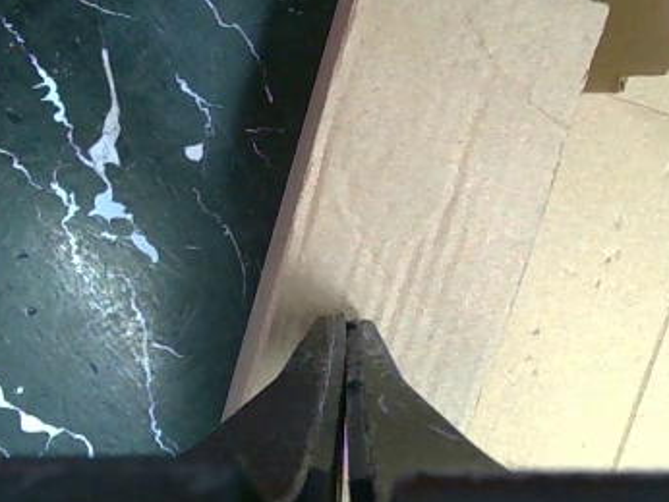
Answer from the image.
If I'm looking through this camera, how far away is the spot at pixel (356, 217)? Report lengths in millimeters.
Approx. 147 millimetres.

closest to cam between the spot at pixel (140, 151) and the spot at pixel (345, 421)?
The spot at pixel (345, 421).

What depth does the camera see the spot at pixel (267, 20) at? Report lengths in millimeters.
Approx. 224 millimetres.

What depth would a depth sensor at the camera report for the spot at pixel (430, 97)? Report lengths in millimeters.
Approx. 144 millimetres.

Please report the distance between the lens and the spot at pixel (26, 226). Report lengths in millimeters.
Approx. 226 millimetres.

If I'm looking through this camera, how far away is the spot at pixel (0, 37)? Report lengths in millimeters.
Approx. 214 millimetres.

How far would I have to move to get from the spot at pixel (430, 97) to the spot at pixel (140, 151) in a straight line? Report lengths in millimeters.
Approx. 113 millimetres.

